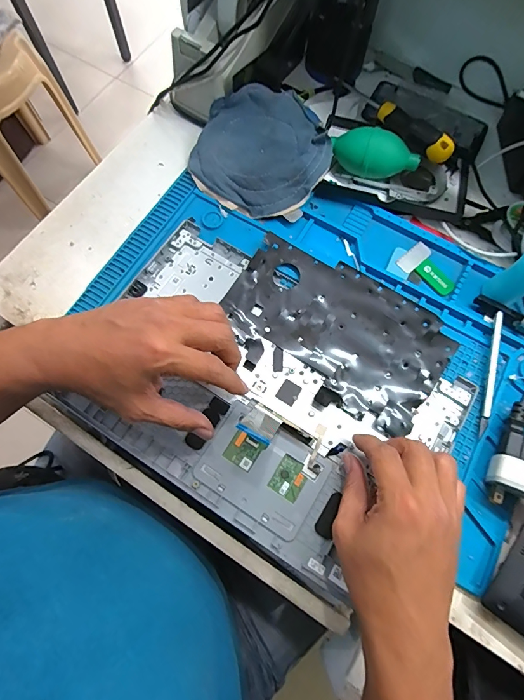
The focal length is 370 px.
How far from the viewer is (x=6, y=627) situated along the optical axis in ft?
0.654

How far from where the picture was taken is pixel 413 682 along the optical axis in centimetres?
23.0

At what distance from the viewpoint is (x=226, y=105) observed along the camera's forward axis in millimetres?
442

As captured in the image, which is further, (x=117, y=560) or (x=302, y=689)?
(x=302, y=689)

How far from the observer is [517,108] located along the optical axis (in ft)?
1.478

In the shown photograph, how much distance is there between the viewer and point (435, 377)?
370 millimetres

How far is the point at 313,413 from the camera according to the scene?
14.18 inches

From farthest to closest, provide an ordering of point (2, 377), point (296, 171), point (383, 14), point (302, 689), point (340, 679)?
point (302, 689) > point (383, 14) > point (296, 171) > point (340, 679) > point (2, 377)

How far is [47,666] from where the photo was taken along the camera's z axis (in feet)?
0.643

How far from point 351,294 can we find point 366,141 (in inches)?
6.46

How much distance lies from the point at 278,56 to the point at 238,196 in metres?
0.212

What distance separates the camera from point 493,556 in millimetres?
328

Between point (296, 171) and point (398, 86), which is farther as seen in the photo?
point (398, 86)

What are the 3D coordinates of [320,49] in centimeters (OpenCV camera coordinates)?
(8.2, -41.8, 51.1)

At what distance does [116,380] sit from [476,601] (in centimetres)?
35.5

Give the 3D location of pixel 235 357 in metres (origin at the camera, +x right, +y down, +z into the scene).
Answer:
(-0.023, 0.006, 0.319)

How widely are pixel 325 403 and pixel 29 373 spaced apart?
0.826 ft

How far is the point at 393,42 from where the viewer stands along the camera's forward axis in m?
0.500

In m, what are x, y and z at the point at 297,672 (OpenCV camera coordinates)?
(0.090, 0.827, 0.942)

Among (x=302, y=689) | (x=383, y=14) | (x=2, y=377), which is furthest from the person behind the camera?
(x=302, y=689)

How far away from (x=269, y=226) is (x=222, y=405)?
21.6 cm

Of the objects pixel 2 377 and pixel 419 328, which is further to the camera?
pixel 419 328

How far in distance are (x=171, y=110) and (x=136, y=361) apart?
39.6cm
